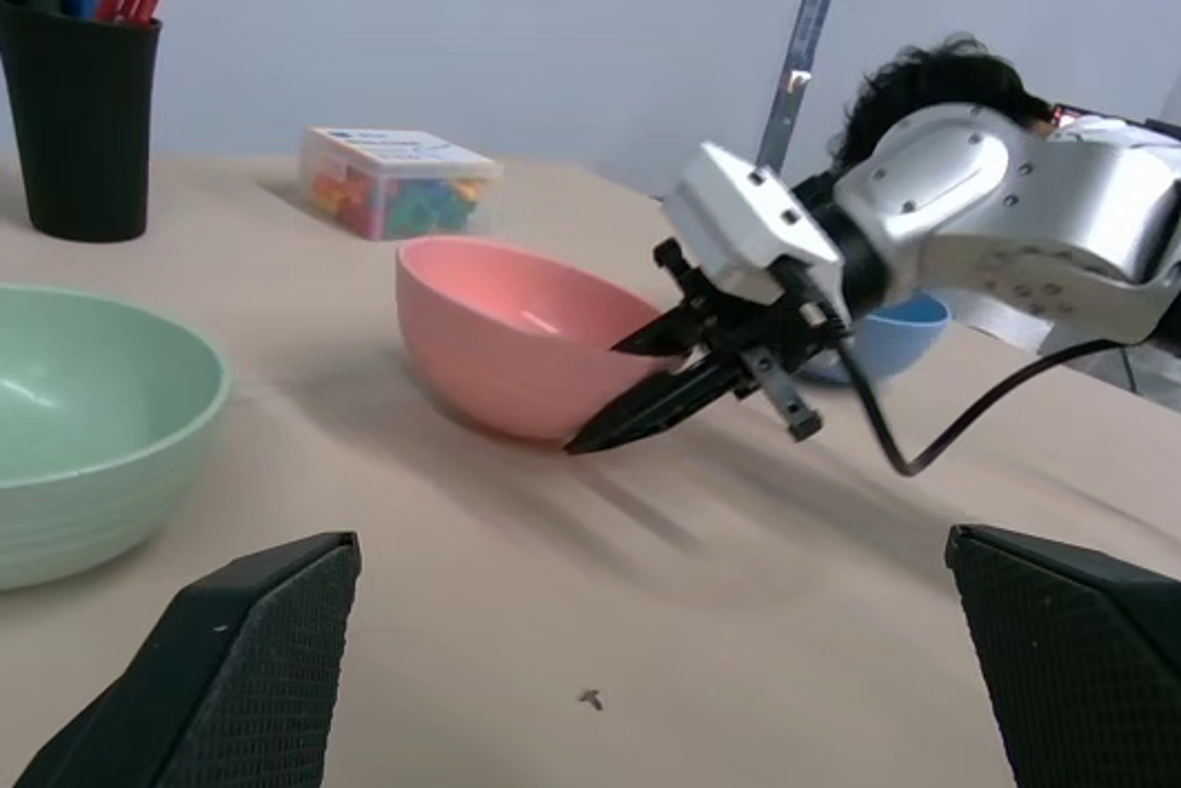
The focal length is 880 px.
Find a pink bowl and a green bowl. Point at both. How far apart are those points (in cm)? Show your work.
Pink bowl: at (509, 336), depth ≈ 33.5 cm
Green bowl: at (21, 447), depth ≈ 30.6 cm
Offset across the image ≈ 17.6 cm
Depth offset = 33.5 − 30.6 = 2.9 cm
Distance = √(offset across the image² + depth offset²) = √(17.6² + 2.9²) = 17.8 cm
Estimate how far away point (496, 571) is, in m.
0.31
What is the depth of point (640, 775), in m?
0.24
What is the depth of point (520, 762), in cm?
23.5
